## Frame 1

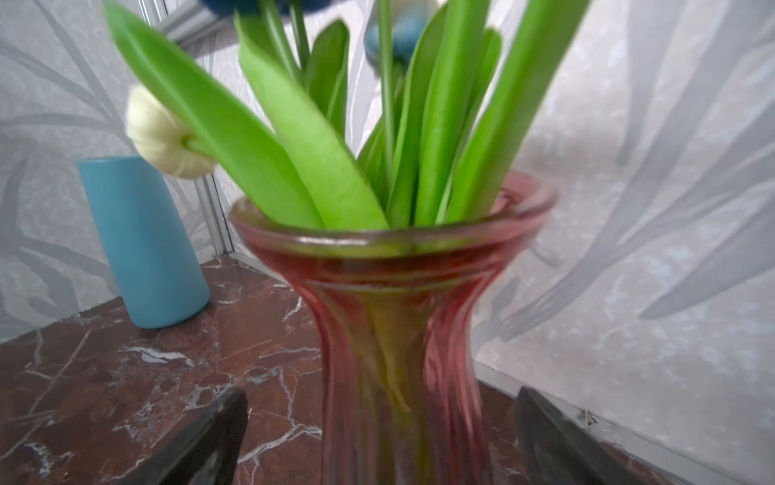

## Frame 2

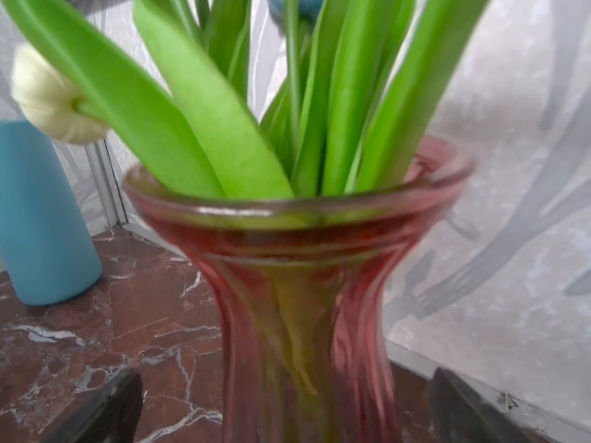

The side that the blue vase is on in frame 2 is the left.
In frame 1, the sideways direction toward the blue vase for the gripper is left.
